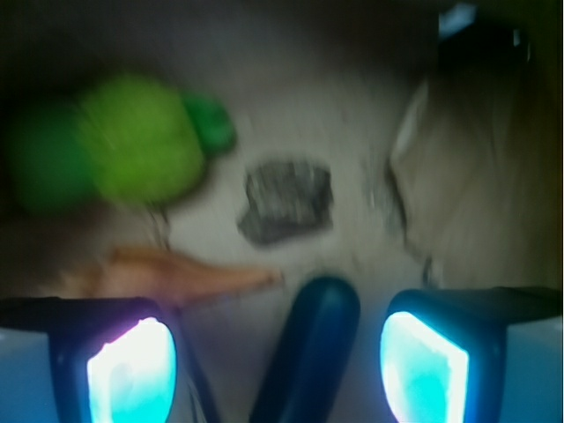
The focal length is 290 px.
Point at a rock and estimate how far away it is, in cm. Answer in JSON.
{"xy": [288, 193], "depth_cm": 9.7}
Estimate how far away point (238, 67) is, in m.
0.116
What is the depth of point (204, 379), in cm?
11.3
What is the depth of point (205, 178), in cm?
12.3
